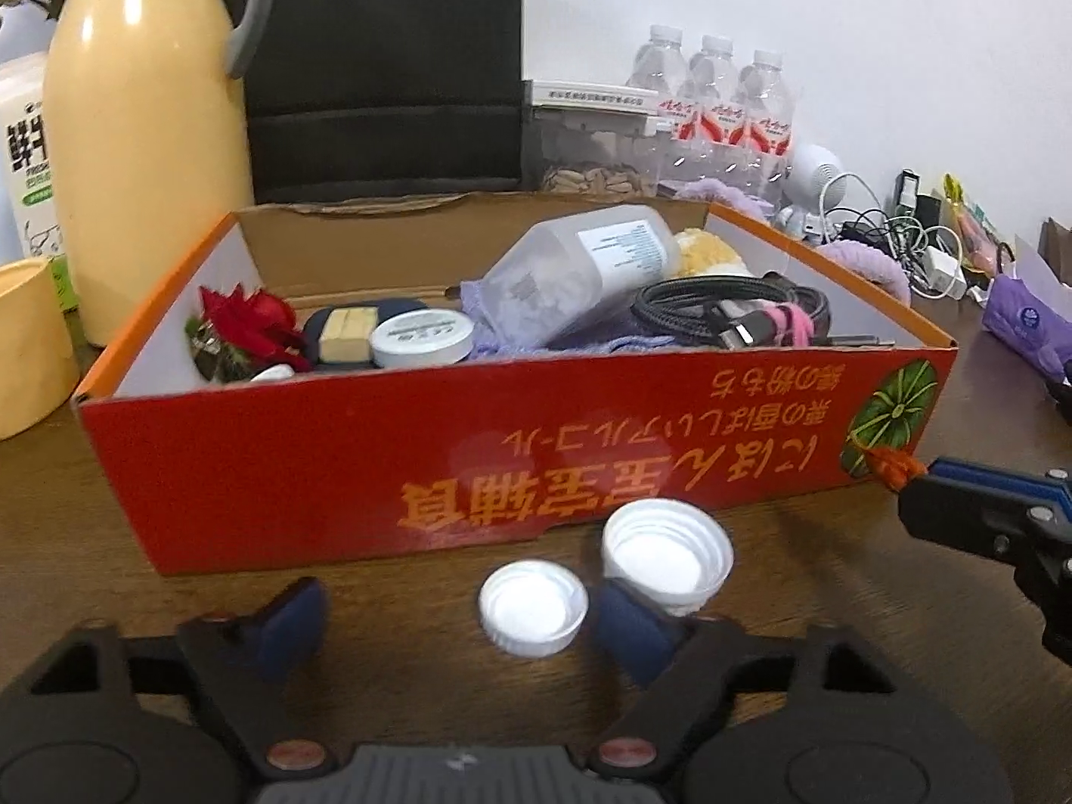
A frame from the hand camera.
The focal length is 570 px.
To help someone find the larger cap at (664,557), should I tell them to look right of the yellow thermos jug in the image?
1: yes
2: no
1
Is the right half of the image free of the yellow thermos jug?
1: no
2: yes
2
If the small cap at (531,616) and the small orange dried flower at (890,467) traded places, would the small orange dried flower at (890,467) then be on the right or left of the small cap at (531,616) in the photo?
1: right
2: left
2
Should the photographer's focus distance for the yellow thermos jug be set nearer or farther compared with that for the small orange dried flower at (890,467)?
1: farther
2: nearer
1
